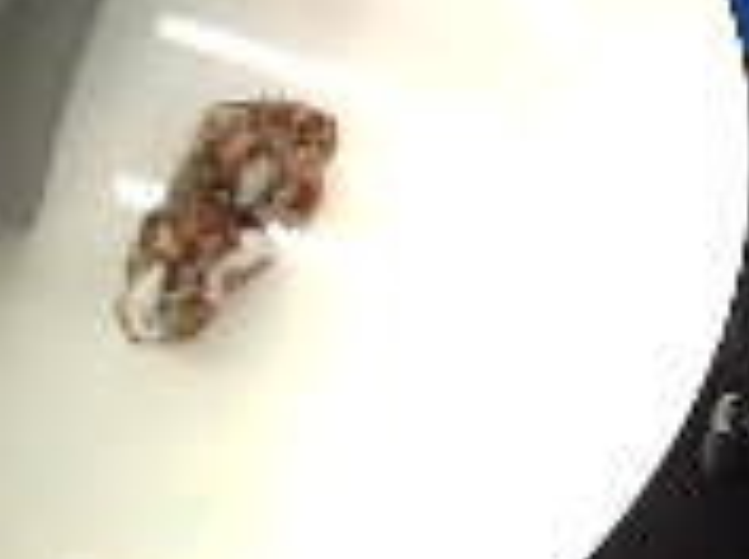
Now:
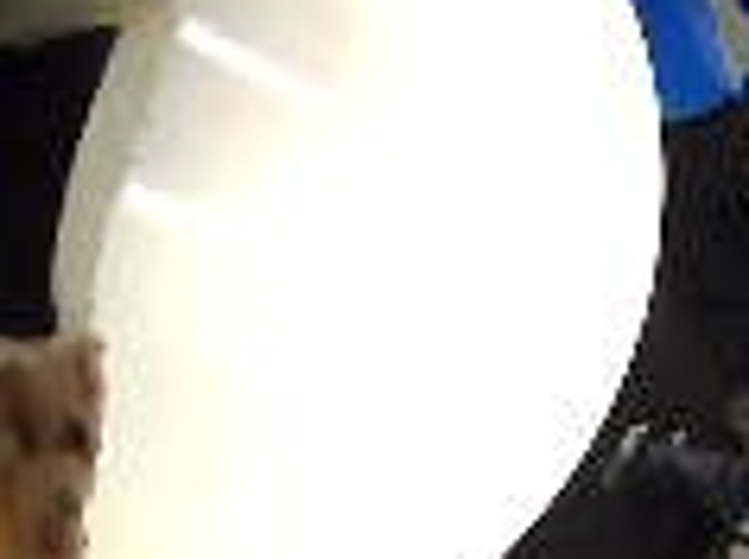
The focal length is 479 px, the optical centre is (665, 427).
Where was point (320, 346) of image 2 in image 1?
[338, 315]
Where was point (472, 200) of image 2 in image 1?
[523, 122]
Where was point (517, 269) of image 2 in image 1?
[586, 205]
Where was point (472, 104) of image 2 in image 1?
[512, 13]
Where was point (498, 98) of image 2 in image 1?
[543, 5]
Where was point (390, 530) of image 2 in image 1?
[447, 541]
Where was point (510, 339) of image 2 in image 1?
[585, 293]
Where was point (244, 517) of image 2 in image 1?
[260, 538]
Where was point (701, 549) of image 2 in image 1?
out of view
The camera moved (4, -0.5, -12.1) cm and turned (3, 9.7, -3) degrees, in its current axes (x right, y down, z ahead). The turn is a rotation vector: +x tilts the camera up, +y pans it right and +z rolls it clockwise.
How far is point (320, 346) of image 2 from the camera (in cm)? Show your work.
In image 1: (338, 315)
Lens distortion: too large to triangulate
Depth ≈ 38.1 cm
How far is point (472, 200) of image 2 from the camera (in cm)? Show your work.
In image 1: (523, 122)
Lens distortion: too large to triangulate
Depth ≈ 46.9 cm
